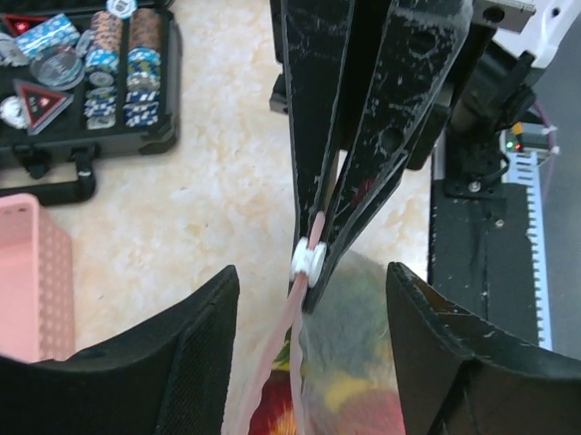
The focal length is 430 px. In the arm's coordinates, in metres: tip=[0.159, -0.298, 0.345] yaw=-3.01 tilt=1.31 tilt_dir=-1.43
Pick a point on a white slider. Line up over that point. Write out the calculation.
White slider: pixel (309, 258)
Where the gripper would land: (316, 285)
Gap right in the image ≈ -0.003 m
Gap up in the image ≈ 0.008 m
Image right, in the arm's axes = (cos(yaw), sin(yaw)) = (cos(-3.01), sin(-3.01)) = (-0.991, -0.131)
Image up, in the arm's axes = (-sin(yaw), cos(yaw)) = (0.131, -0.991)
Move = gap right × image right + gap up × image up = -0.003 × (-0.991, -0.131) + 0.008 × (0.131, -0.991) = (0.004, -0.008) m
New position = tip + move = (0.159, -0.298) + (0.004, -0.008) = (0.163, -0.306) m
Distance to move = √(0.004² + (-0.008)²) = 0.009 m
Already lined up (within 0.02 m)? 0.009 < 0.02, so yes
